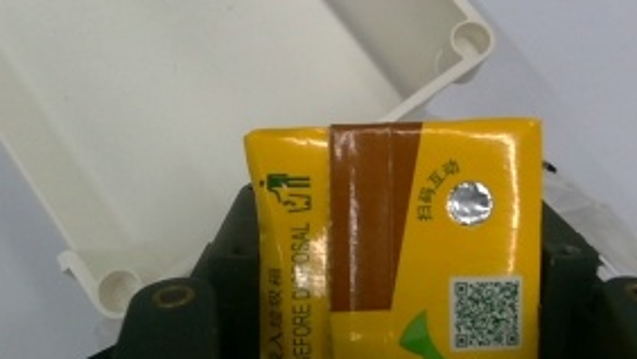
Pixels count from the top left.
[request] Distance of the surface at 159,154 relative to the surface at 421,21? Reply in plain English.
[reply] Roughly 6.2 in in a straight line.
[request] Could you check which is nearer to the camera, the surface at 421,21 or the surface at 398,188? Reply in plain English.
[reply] The surface at 398,188 is the nearer one.
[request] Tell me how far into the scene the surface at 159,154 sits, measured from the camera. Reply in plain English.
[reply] The surface at 159,154 sits about 11.0 in away.
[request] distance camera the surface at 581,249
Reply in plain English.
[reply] It's about 3.0 in away.
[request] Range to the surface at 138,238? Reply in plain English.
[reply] Depth: 10.6 in.
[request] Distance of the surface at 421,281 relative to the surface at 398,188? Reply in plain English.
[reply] They're about 0.6 in apart.
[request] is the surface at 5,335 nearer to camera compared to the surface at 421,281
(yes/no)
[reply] no
